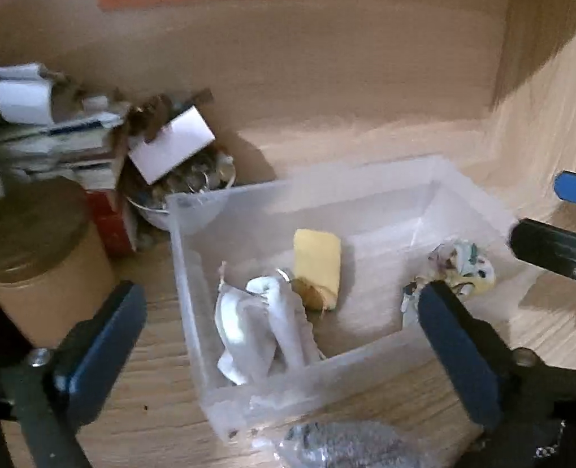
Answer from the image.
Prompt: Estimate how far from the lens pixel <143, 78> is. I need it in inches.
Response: 11.4 inches

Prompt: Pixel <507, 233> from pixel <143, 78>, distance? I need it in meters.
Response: 0.358 meters

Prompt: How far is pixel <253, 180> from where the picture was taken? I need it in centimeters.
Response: 40.3 centimeters

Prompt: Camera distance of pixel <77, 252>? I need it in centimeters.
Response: 16.3 centimeters

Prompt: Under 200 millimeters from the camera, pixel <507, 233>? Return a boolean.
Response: false

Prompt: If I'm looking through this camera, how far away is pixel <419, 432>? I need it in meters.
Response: 0.187 meters

